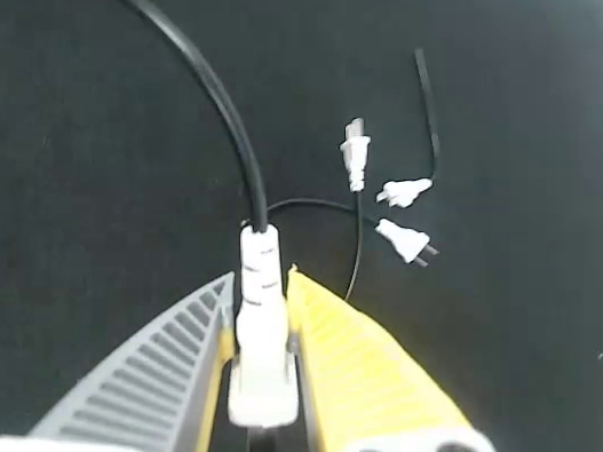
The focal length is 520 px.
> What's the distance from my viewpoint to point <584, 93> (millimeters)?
About 595 millimeters.
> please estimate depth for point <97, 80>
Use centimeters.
Approximately 32.0 centimeters.
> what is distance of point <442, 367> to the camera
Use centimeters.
43.0 centimeters from the camera.
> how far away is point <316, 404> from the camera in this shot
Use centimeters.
Depth: 9.2 centimeters.
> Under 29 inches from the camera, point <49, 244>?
yes
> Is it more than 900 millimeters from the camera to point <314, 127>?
no
